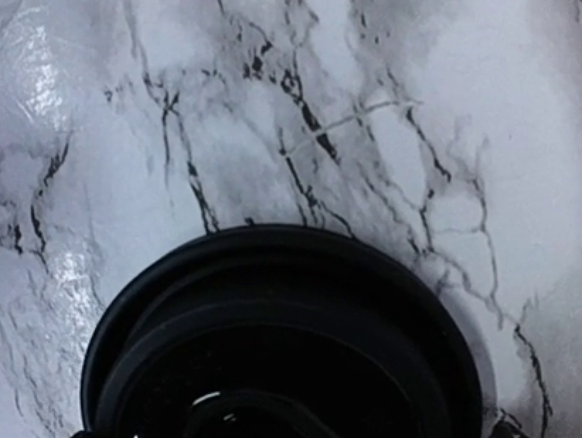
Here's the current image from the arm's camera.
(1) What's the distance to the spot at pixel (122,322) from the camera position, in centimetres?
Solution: 10 centimetres
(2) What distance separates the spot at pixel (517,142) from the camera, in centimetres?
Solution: 9 centimetres
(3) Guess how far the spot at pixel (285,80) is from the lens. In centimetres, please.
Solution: 10 centimetres
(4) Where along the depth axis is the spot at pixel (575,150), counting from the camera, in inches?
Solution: 4 inches
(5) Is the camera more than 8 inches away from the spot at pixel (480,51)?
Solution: no
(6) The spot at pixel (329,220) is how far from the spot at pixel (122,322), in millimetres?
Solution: 49 millimetres
